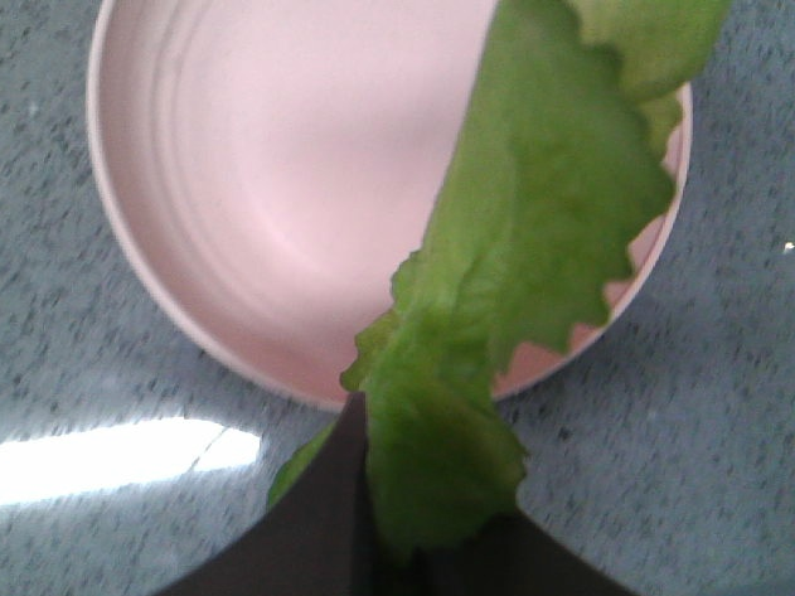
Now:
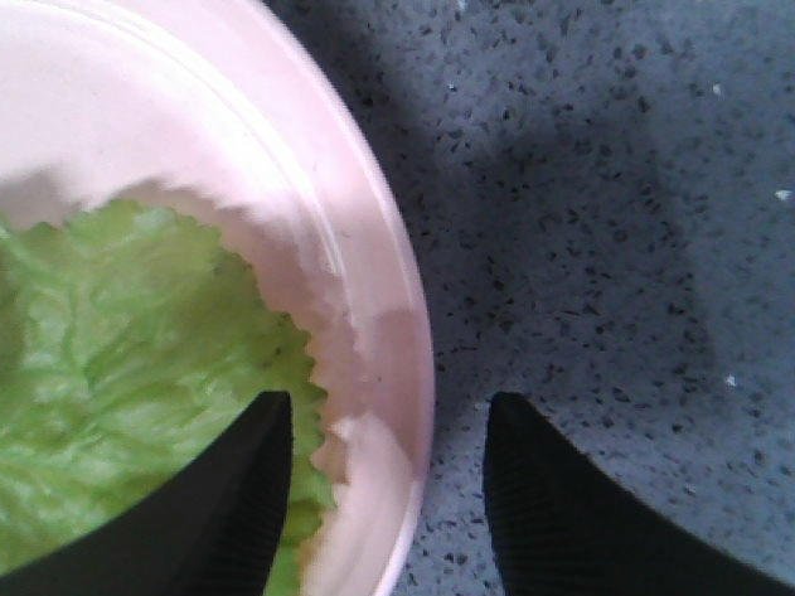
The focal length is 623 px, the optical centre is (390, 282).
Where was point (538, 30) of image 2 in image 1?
[723, 30]
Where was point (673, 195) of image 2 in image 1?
[779, 129]
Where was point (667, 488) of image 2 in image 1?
[761, 298]
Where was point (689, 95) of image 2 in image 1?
[789, 81]
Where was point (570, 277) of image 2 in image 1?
[724, 161]
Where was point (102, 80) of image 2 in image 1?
out of view
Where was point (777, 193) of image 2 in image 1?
out of view
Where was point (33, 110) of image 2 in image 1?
out of view
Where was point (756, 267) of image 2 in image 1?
out of view
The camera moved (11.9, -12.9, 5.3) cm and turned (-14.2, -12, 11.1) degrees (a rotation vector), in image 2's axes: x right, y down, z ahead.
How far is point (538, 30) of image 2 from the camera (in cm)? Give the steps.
In image 1: (723, 30)
Lens distortion: small
With the camera's turn undone = (723, 30) rotated by (14.2, 12, -11.1) degrees = (904, -339)
Parallax in y = -339 - 30 = -369 px
Pixels from centre = -339 - 282 = -621 px
Depth = (focal length × move down - pixels from centre × move ahead) / parallax = (623 × (-12.9) - (-621) × 5.3) / (-369) = (-8036.7 - (-3291.3)) / (-369) = -4745.4 / (-369) = 12.9 cm
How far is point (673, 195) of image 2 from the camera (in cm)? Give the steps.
In image 1: (779, 129)
Lens distortion: small
With the camera's turn undone = (779, 129) rotated by (14.2, 12, -11.1) degrees = (993, -214)
Parallax in y = -214 - 195 = -409 px
Pixels from centre = -214 - 282 = -496 px
Depth = (focal length × move down - pixels from centre × move ahead) / parallax = (623 × (-12.9) - (-496) × 5.3) / (-409) = (-8036.7 - (-2628.8)) / (-409) = -5407.9 / (-409) = 13.2 cm
